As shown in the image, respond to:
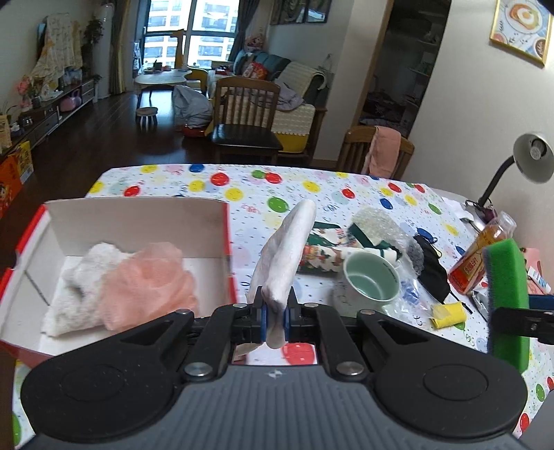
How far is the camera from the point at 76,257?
322 millimetres

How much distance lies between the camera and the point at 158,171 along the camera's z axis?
1.766ft

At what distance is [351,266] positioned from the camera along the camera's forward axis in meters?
0.355

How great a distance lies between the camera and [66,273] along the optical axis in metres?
0.288

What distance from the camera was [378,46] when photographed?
5.329ft

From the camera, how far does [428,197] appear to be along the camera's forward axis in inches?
27.79

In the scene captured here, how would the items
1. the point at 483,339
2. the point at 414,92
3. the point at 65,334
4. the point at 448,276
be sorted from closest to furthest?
the point at 65,334 → the point at 483,339 → the point at 448,276 → the point at 414,92

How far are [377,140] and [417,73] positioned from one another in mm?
2283

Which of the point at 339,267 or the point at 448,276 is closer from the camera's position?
the point at 339,267

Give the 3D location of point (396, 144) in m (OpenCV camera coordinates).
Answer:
(0.589, -0.413, 1.100)

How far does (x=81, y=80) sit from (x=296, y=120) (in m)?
3.262

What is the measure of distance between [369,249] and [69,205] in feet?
1.438

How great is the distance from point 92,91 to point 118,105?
0.595m

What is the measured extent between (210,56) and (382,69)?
2.947 m

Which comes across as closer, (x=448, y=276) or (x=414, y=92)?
(x=448, y=276)

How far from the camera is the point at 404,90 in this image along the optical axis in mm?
2843

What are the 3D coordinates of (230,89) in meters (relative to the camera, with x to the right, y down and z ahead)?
(-0.297, -0.952, 1.548)

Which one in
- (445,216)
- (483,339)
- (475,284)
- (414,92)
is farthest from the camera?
(414,92)

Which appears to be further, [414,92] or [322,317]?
[414,92]

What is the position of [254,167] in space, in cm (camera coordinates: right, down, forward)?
(-4.8, -15.5, 61.8)

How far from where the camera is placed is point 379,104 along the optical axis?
3.090m

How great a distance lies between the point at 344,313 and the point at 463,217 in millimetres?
619

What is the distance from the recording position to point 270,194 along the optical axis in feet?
1.780
